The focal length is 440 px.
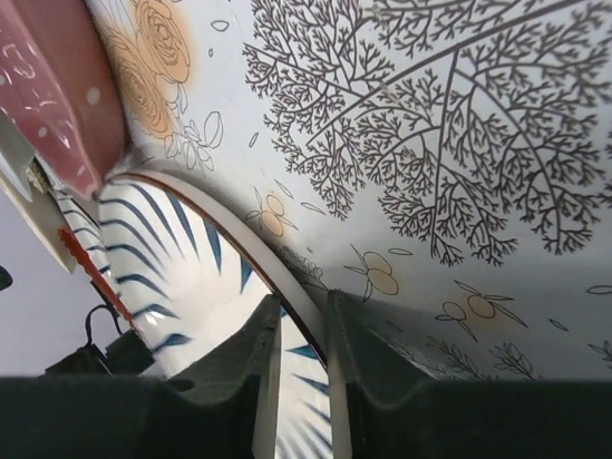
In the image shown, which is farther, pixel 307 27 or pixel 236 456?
pixel 307 27

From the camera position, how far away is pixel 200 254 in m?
0.20

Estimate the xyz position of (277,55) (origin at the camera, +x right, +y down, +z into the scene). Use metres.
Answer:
(-0.007, -0.040, 0.102)

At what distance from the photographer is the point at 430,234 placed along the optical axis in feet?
0.32

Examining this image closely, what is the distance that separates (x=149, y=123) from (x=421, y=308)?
133 millimetres

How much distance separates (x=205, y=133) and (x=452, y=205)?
93mm

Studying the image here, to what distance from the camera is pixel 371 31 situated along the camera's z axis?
0.262 feet

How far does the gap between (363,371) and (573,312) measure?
0.04 meters

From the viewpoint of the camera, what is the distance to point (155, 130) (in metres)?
0.18

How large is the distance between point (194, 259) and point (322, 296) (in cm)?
8.3

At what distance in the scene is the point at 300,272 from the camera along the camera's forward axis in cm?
15.8

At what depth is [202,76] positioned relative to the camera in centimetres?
13.1

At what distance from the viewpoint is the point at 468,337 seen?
10.8 cm

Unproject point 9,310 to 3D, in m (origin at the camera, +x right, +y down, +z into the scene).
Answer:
(-0.545, 0.149, 0.797)

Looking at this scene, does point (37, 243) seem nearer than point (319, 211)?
No

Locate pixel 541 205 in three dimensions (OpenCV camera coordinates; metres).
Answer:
(0.040, -0.004, 0.074)

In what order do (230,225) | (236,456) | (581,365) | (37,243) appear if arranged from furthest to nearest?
(37,243) → (230,225) → (581,365) → (236,456)

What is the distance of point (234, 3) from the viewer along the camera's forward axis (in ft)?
0.34

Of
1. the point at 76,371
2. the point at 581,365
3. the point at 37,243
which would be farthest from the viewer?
the point at 37,243

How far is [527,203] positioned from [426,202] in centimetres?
2.2

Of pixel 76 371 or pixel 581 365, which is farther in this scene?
pixel 76 371

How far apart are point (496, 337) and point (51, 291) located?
914 millimetres

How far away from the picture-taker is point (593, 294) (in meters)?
0.08
